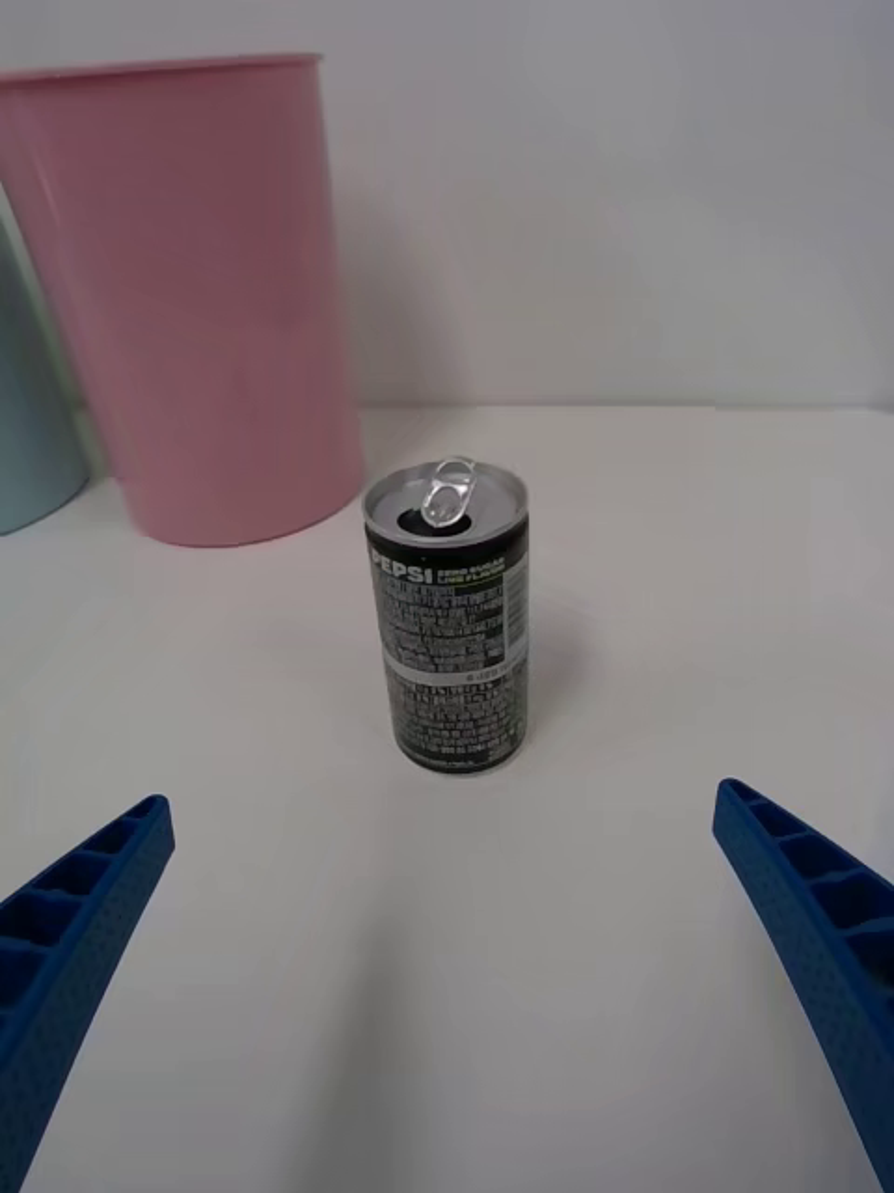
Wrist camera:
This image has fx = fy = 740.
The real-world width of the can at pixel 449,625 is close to 1.9 inches.
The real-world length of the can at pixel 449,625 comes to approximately 4.4 inches.
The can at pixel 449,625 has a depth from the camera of 8.9 inches.
